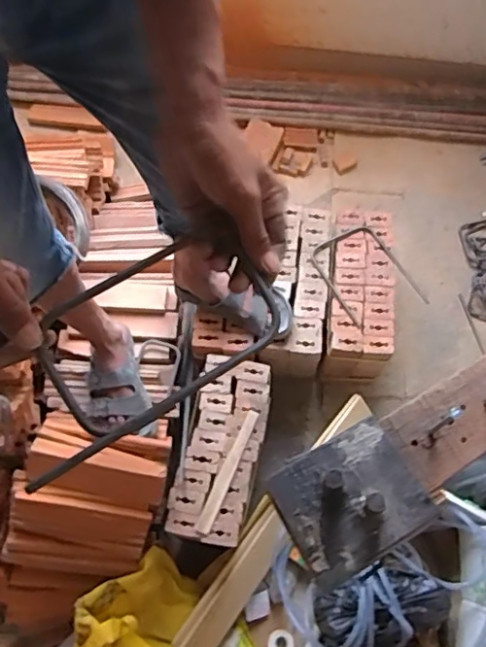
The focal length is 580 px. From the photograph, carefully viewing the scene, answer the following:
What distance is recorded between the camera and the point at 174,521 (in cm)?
108.0

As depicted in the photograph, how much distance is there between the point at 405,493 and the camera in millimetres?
389

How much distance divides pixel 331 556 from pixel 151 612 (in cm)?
86.8

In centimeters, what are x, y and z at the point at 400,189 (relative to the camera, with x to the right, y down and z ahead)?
(44.7, -37.9, 158.1)

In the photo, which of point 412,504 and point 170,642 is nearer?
point 412,504

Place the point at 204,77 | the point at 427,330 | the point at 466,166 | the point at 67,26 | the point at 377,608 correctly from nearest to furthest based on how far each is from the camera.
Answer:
the point at 204,77, the point at 67,26, the point at 377,608, the point at 427,330, the point at 466,166

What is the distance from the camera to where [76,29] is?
1.697ft

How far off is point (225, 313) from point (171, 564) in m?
0.503

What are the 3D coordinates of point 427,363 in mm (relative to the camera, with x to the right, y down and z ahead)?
(460, 96, 1413)

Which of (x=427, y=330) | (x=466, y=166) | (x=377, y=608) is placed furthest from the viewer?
(x=466, y=166)

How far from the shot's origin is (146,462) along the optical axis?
1055mm

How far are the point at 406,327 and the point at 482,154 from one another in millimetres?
591

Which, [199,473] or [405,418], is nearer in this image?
[405,418]

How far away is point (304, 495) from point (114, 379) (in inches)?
31.66

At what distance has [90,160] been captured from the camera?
1404 mm

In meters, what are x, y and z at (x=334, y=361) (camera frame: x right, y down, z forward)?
(0.206, 0.081, 1.265)

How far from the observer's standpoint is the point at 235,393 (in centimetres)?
115.5

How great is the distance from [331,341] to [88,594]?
64.3cm

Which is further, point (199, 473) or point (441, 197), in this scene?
point (441, 197)

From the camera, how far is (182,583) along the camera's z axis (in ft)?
3.758

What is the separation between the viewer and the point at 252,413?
1.141 metres

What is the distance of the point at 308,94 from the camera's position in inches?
64.81

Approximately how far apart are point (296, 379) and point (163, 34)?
1.084m
